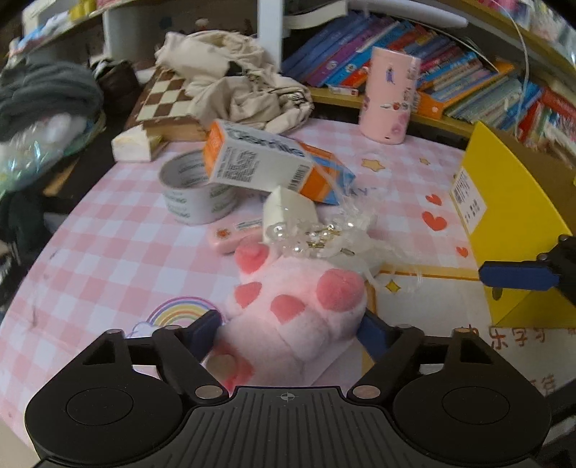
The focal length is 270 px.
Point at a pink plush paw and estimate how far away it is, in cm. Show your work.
Position in the image: (299, 306)
Opposite edges: (277, 296), (295, 317)
Apparent size = √((295 - 277)² + (317 - 296)²) = 28 px
Physical size ≈ 1.3 cm
Depth = focal length × physical size / apparent size = 270 × 1.3 / 28 = 12.5 cm
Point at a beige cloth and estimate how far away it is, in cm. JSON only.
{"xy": [234, 83], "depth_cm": 34.0}
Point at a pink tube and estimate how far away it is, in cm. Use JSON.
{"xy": [234, 234], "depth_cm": 22.4}
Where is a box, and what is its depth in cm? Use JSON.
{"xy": [504, 223], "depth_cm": 19.8}
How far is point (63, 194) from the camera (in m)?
0.283
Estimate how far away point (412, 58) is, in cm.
29.7
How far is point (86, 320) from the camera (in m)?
0.177
